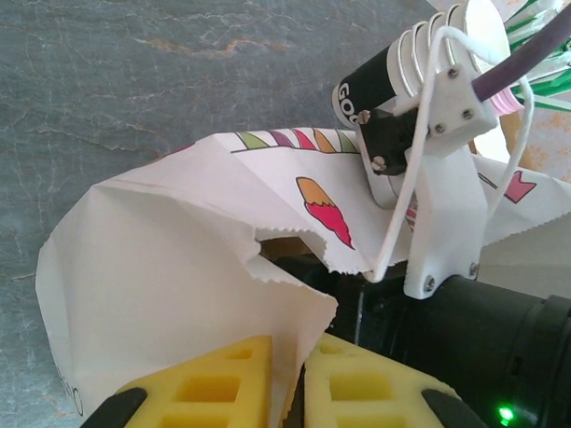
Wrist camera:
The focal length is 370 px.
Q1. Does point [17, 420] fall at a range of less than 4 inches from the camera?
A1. No.

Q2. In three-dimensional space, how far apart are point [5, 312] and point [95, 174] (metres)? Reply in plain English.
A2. The distance from point [5, 312] to point [95, 174] is 0.112 metres.

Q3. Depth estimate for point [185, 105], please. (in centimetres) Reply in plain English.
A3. The camera sees point [185, 105] at a depth of 33.7 centimetres.

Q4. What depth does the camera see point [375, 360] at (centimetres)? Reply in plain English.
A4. Measured from the camera, point [375, 360] is 7.3 centimetres away.

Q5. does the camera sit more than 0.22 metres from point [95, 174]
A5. Yes.

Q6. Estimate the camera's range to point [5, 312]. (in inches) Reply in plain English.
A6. Looking through the camera, point [5, 312] is about 9.4 inches away.

